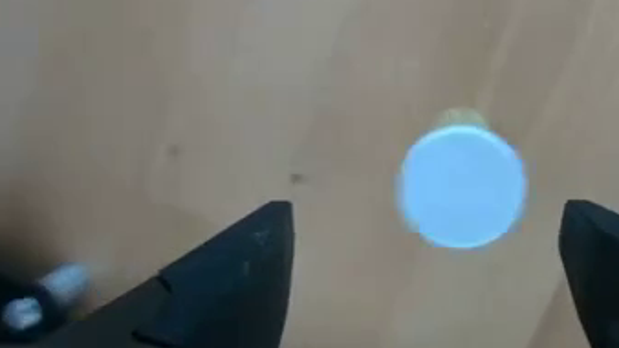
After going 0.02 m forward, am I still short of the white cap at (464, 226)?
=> No
